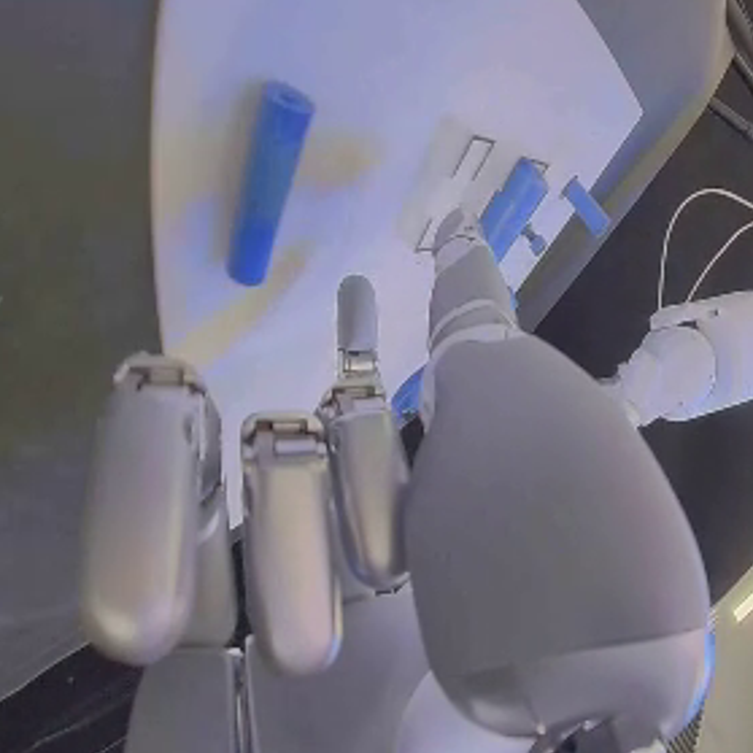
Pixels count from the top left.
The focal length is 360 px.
Checking: how far is the blue cylinder at (282, 125) from my camera right now?
Answer: The picture puts the blue cylinder at (282, 125) at a depth of 79 millimetres.
What size is the blue cylinder at (282, 125) along its longest edge?
Answer: Measured end to end, the blue cylinder at (282, 125) is approximately 49 millimetres.
